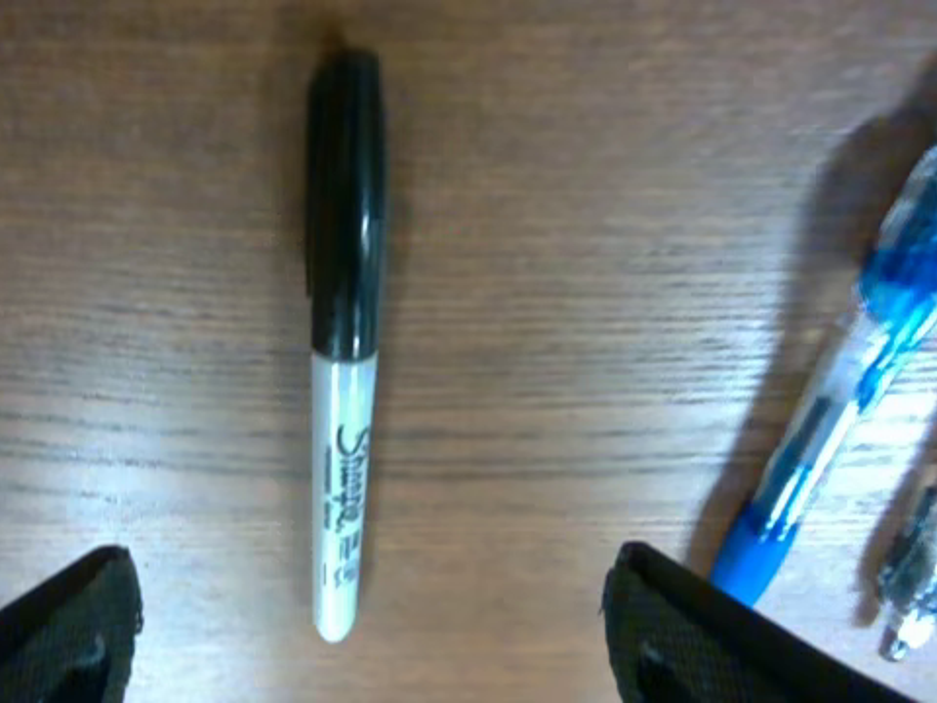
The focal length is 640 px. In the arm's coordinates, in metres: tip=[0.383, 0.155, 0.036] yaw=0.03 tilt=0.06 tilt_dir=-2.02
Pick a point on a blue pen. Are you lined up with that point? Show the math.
Blue pen: pixel (922, 260)
Spot straight below the gripper: (382, 409)
Error right in the image ≈ 0.090 m
Error up in the image ≈ 0.039 m
Image right, in the arm's axes = (cos(yaw), sin(yaw)) = (cos(0.03), sin(0.03)) = (1.000, 0.030)
Image up, in the arm's axes = (-sin(yaw), cos(yaw)) = (-0.030, 1.000)
Move = error right * image right + error up * image up = 0.090 * (1.000, 0.030) + 0.039 * (-0.030, 1.000) = (0.089, 0.042) m
Target = tip + move = (0.383, 0.155) + (0.089, 0.042) = (0.472, 0.197) m
Distance to move = sqrt(0.089^2 + 0.042^2) = 0.098 m
Lined up (within 0.02 m)? 0.098 >= 0.02, so no
